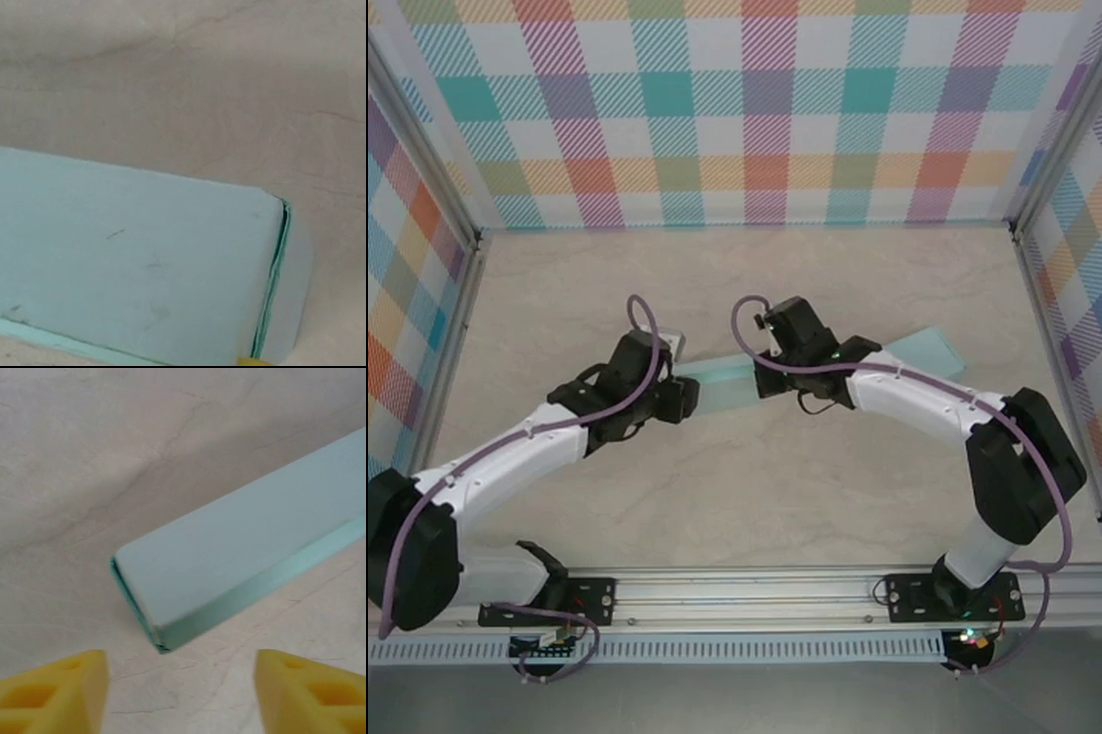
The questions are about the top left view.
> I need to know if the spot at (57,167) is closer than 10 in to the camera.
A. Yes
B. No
A
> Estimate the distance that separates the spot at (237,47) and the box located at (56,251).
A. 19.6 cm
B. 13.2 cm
B
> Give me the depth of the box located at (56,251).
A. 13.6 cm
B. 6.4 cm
A
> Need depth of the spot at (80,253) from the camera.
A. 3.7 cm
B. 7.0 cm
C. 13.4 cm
C
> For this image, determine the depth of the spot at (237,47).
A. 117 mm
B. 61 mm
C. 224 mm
C
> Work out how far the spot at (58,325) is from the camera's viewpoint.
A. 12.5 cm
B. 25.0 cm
A
